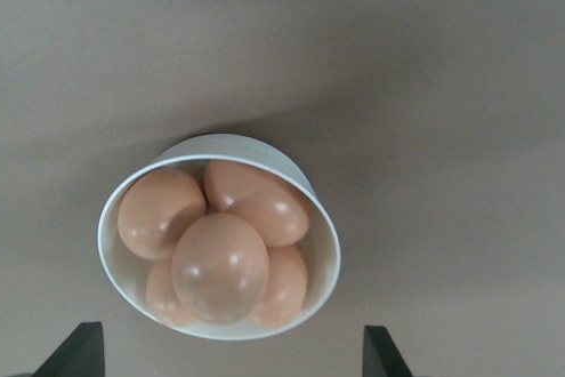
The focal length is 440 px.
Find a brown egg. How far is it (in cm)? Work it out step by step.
Location: (219, 258)
Endpoints: (189, 309), (251, 226)
Apparent span = √((251 - 189)² + (309 - 226)²) = 104 px
Actual span ≈ 4.6 cm
Distance from the camera = focal length × actual span / apparent span = 440 × 4.6 / 104 = 19.5 cm
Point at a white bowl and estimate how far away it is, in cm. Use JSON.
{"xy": [128, 270], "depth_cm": 23.6}
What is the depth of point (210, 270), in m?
0.185
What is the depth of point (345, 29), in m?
0.200
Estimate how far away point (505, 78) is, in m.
0.209
